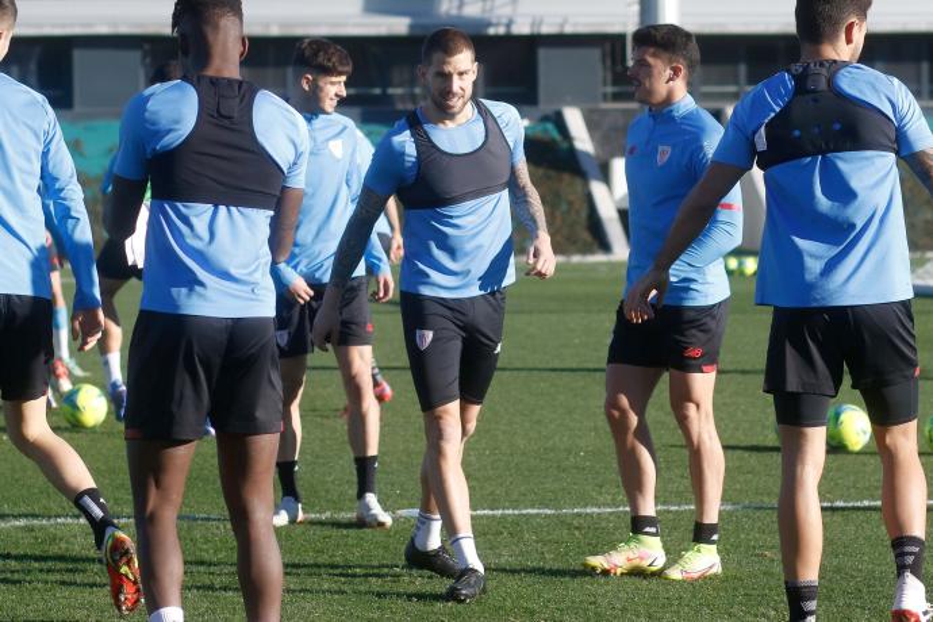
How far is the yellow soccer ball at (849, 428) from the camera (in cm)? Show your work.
Edge pixels: (849, 403), (849, 452)
Actual span ≈ 29.3 cm
Span in pixels = 452 − 403 = 49 px
Focal length ≈ 3400 px
Distance from the camera = focal length × actual span / span in pixels = 3400 × 29.3 / 49 = 2033.1 cm
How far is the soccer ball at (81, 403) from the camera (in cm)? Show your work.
Edge pixels: (61, 405), (108, 405)
Actual span ≈ 31.3 cm
Span in pixels = 108 − 61 = 47 px
Distance from the camera = focal length × actual span / span in pixels = 3400 × 31.3 / 47 = 2264.3 cm
